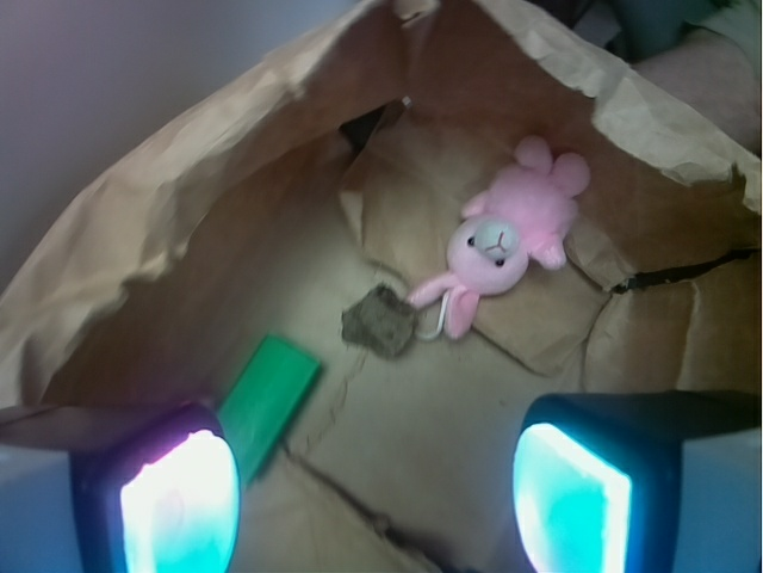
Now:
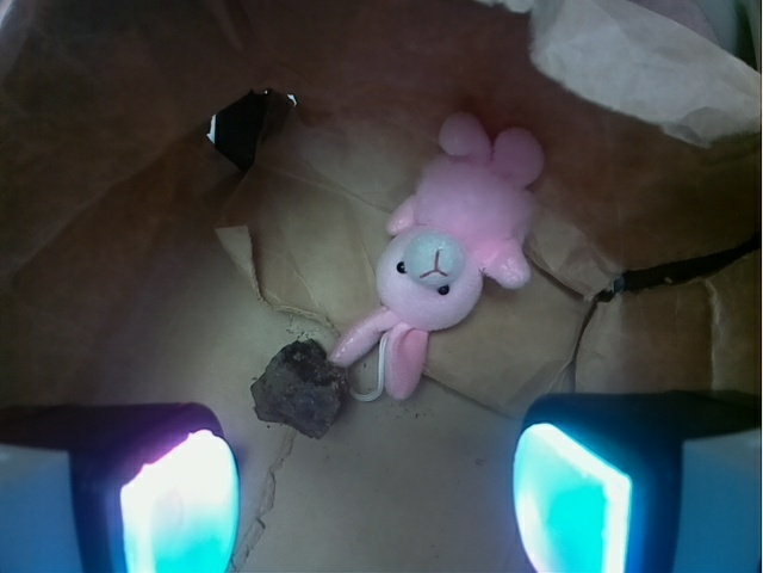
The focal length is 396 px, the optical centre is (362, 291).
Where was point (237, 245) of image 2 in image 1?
[352, 206]
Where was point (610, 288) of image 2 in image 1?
[625, 284]
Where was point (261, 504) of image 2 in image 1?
[335, 402]
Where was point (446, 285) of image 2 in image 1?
[502, 259]
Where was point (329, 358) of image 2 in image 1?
[401, 304]
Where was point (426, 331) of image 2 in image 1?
[478, 294]
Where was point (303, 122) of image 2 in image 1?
[411, 122]
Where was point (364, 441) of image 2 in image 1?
[417, 370]
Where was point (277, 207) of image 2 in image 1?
[378, 183]
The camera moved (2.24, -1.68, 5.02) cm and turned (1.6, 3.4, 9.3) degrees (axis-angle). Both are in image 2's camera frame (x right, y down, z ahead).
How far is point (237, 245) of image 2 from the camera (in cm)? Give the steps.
Match in image 1: (352, 206)
Lens distortion: small
With the camera's turn undone = (352, 206) rotated by (-1.6, -3.4, -9.3) degrees = (316, 222)
Disparity in x = 316 - 237 = 79 px
Pixels from centre = 316 - 362 = -46 px
Depth = (focal length * move right - pixels from centre * move ahead) / disparity = (396 * 2.24 - (-46) * 5.02) / 79 = (887.04 - (-230.92)) / 79 = 1117.96 / 79 = 14.2 cm
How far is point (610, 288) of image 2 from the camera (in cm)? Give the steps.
Match in image 1: (625, 284)
Lens distortion: too large to triangulate
Estimated depth ~ 14.0 cm
